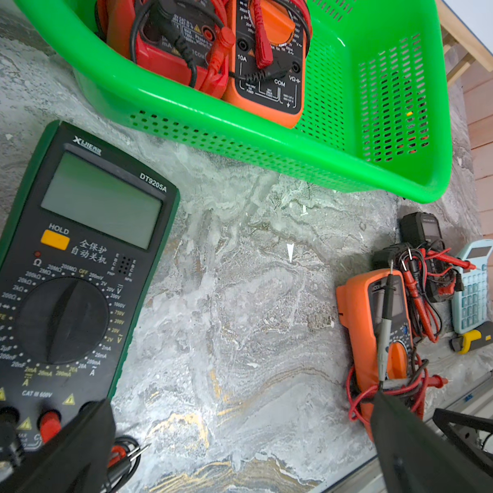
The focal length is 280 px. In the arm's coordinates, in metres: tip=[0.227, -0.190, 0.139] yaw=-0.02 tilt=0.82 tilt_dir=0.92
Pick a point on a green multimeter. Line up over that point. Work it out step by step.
Green multimeter: pixel (56, 299)
Going straight down, the gripper lands at: (148, 352)
Error right in the image: about -0.059 m
Error up in the image: about 0.035 m
Image right, in the arm's axes = (cos(yaw), sin(yaw)) = (cos(-0.02), sin(-0.02)) = (1.000, -0.020)
Image up, in the arm's axes = (-sin(yaw), cos(yaw)) = (0.020, 1.000)
Move = error right * image right + error up * image up = -0.059 * (1.000, -0.020) + 0.035 * (0.020, 1.000) = (-0.058, 0.036) m
New position = tip + move = (0.227, -0.190) + (-0.058, 0.036) = (0.169, -0.154) m
Distance to move = sqrt((-0.058)^2 + 0.036^2) = 0.068 m
Lined up before the move (within 0.02 m)? 0.068 >= 0.02, so no
